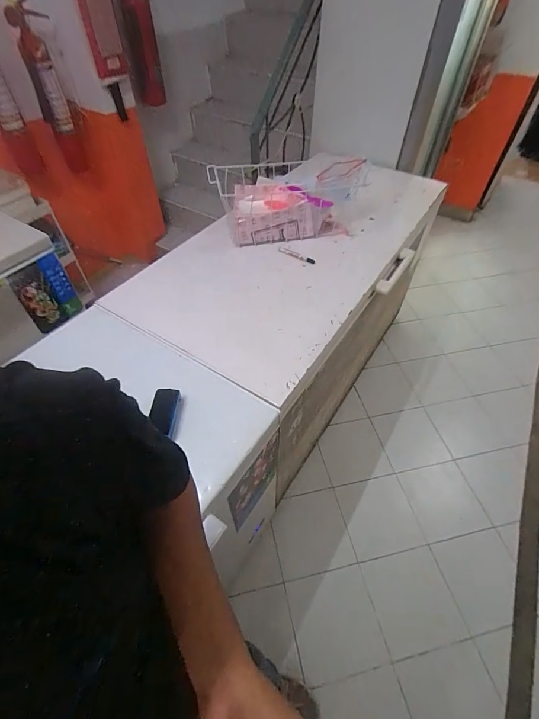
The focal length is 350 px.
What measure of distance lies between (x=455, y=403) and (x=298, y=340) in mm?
1393

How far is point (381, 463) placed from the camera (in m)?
1.607

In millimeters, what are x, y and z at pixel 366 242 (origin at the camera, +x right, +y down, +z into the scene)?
(356, -430, 1272)

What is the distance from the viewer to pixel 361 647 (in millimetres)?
1181

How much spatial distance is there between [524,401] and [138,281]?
192.5 cm

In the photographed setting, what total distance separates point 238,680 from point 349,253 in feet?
3.833

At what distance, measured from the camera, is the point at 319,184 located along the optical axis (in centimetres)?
120.8

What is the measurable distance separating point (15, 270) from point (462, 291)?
248.4 centimetres

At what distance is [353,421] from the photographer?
1730 mm

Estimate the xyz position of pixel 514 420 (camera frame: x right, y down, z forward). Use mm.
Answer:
(1256, 315, 1775)

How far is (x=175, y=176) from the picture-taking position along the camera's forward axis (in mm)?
2563

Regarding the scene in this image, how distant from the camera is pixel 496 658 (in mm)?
1123

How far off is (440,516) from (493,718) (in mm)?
593

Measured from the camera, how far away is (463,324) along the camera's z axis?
2.198m

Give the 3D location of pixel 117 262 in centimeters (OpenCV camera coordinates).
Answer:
(-102.7, -65.5, 233.8)

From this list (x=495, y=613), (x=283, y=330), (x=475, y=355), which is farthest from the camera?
(x=475, y=355)

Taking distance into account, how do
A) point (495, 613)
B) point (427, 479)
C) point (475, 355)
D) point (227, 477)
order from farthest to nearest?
point (475, 355) → point (427, 479) → point (495, 613) → point (227, 477)

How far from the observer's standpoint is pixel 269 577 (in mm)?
1301

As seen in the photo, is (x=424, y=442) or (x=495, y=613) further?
(x=424, y=442)

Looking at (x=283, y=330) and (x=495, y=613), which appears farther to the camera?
(x=495, y=613)

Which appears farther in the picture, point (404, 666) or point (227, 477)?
point (404, 666)

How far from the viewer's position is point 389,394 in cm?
185.0

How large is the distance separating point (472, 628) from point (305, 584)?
0.581 metres
